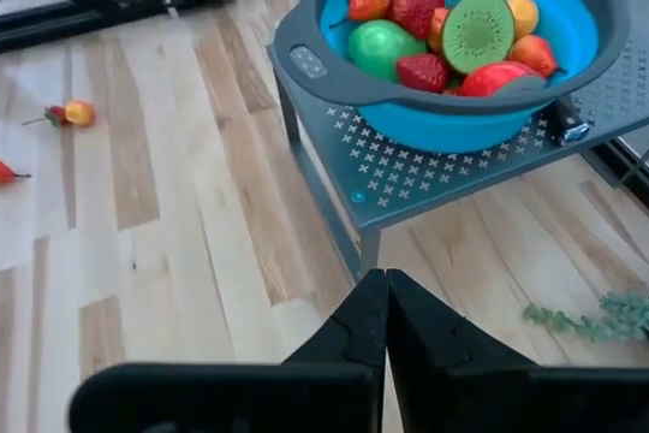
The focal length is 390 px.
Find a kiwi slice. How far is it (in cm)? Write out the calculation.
Pixel: (477, 28)
Edges: (441, 37), (512, 37)
Apparent span = 512 − 441 = 71 px
Actual span ≈ 4.7 cm
Depth = focal length × actual span / apparent span = 390 × 4.7 / 71 = 25.8 cm
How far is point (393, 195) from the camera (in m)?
0.272
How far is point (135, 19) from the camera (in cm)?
63.6
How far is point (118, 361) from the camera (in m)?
0.355
